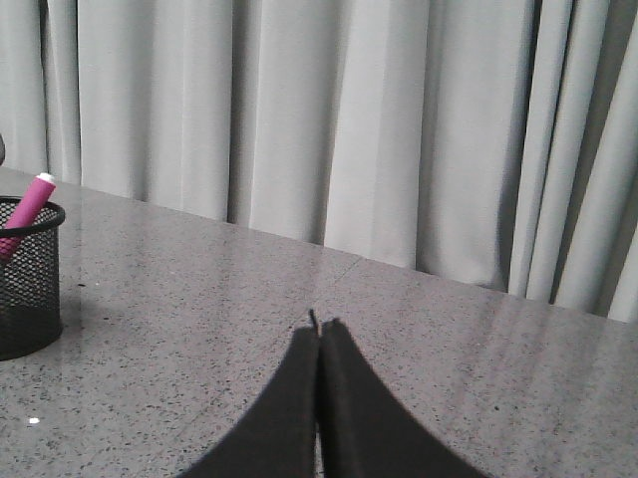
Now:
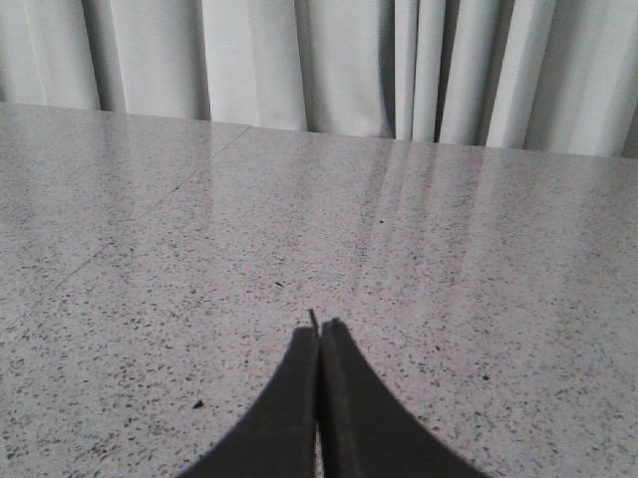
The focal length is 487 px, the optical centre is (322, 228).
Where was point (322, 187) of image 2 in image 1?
[432, 348]
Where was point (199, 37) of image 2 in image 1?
[327, 170]
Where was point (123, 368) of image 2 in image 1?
out of view
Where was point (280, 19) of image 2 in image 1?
[406, 167]
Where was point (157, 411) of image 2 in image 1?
out of view
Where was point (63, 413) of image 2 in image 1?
out of view
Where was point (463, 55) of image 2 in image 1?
[590, 222]
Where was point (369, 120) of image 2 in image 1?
[481, 269]
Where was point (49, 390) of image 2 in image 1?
out of view
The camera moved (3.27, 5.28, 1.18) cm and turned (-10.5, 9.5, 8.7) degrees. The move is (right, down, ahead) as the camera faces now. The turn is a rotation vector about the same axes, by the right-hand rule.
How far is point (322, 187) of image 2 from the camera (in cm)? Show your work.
In image 1: (432, 348)
Lens distortion: small
With the camera's turn undone = (432, 348) rotated by (10.5, -9.5, -8.7) degrees = (357, 244)
Shift in y = 244 - 187 = 57 px
Pixels from centre = 244 - 228 = 16 px
Depth = (focal length * move down - pixels from centre * move ahead) / shift = (487 * 5.28 - 16 * 1.18) / 57 = (2571.36 - 18.88) / 57 = 2552.48 / 57 = 44.8 cm
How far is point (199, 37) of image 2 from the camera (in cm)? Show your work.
In image 1: (327, 170)
Lens distortion: small
With the camera's turn undone = (327, 170) rotated by (10.5, -9.5, -8.7) degrees = (228, 81)
Shift in y = 81 - 37 = 44 px
Pixels from centre = 81 - 228 = -147 px
Depth = (focal length * move down - pixels from centre * move ahead) / shift = (487 * 5.28 - (-147) * 1.18) / 44 = (2571.36 - (-173.46)) / 44 = 2744.82 / 44 = 62.4 cm
